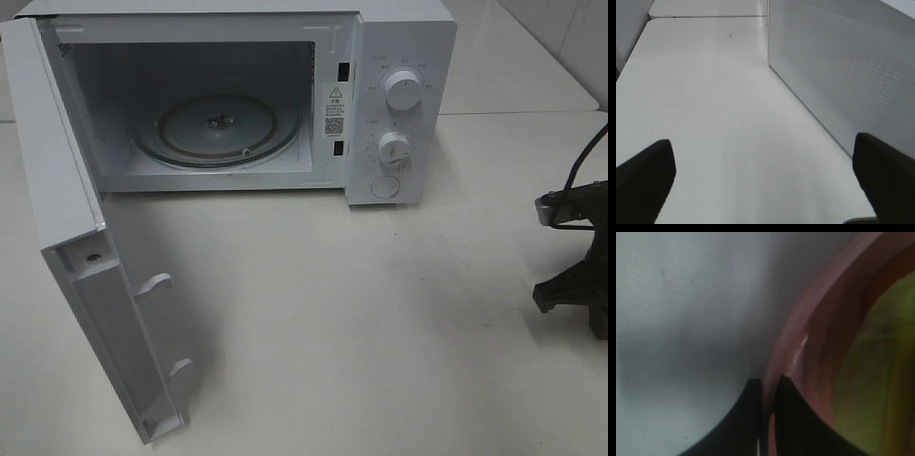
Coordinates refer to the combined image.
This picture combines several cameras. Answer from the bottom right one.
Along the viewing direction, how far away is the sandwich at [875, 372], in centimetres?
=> about 11.9 cm
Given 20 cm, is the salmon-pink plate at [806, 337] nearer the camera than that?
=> yes
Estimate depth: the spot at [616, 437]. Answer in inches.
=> about 4.9 in
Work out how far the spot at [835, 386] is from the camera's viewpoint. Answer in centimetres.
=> about 12.6 cm
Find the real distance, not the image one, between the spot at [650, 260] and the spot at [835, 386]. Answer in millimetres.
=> about 102 mm
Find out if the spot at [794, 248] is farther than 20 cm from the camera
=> no
